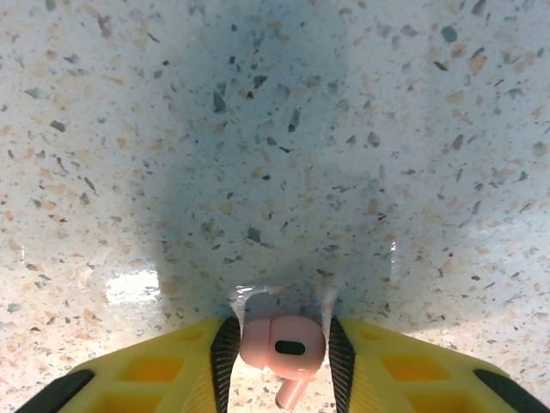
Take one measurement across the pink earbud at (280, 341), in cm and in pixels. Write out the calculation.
Actual size ≈ 2.0 cm
Endpoints: (262, 318), (309, 379)
Apparent size = √((309 - 262)² + (379 - 318)²) = 77 px
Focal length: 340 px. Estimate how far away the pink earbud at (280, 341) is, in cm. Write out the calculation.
Depth = focal length · actual size / apparent size = 340 · 2.0 / 77 = 8.8 cm
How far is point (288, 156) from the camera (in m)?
0.074
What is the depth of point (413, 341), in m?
0.074
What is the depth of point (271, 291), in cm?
8.8
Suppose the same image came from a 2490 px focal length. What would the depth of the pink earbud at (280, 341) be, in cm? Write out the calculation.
Depth = focal length · actual size / apparent size = 2490 · 2.0 / 77 = 64.7 cm
